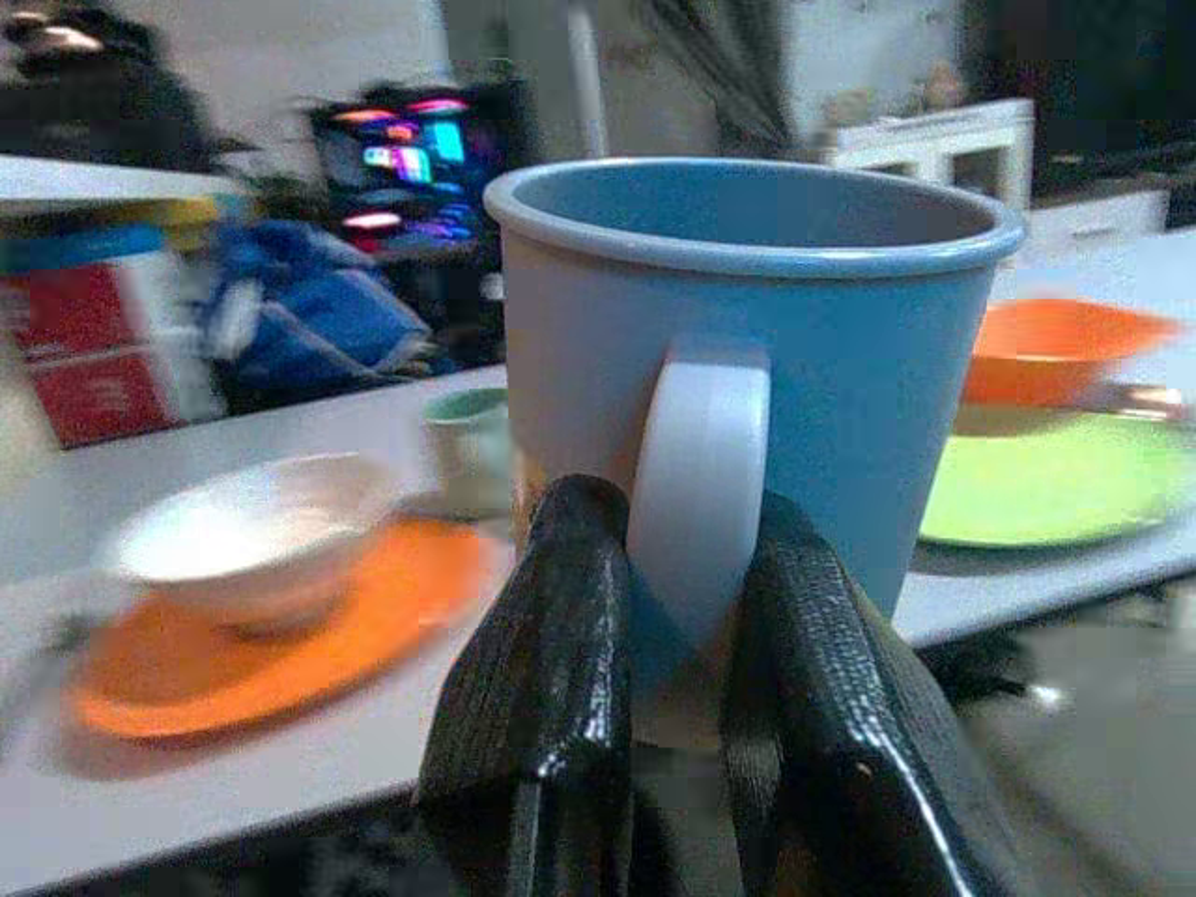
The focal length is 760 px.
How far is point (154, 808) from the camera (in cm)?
31.4
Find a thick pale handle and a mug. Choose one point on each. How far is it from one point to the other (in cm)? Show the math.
Thick pale handle: at (703, 449), depth ≈ 7.5 cm
Mug: at (737, 327), depth ≈ 9.0 cm
Offset across the image ≈ 1.6 cm
Depth offset = 9.0 - 7.5 = 1.5 cm
Total distance = √(offset across the image² + depth offset²) = √(1.6² + 1.5²) = 2.2 cm
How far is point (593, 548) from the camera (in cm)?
7.6
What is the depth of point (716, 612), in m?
0.076
